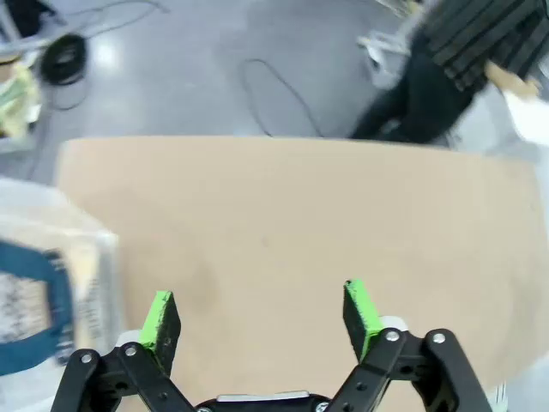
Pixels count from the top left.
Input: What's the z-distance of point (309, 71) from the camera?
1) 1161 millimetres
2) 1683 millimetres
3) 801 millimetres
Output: 2)
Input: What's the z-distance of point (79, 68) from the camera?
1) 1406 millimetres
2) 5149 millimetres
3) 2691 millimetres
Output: 1)
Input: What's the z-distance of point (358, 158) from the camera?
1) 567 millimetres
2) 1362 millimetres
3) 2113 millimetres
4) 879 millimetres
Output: 1)
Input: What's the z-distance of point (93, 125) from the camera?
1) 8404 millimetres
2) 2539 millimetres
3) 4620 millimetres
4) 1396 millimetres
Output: 4)
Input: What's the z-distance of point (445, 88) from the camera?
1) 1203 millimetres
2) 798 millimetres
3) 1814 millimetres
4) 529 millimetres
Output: 2)
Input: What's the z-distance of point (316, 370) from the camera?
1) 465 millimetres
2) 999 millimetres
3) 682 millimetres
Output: 1)
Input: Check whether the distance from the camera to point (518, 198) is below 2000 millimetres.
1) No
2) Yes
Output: 2)
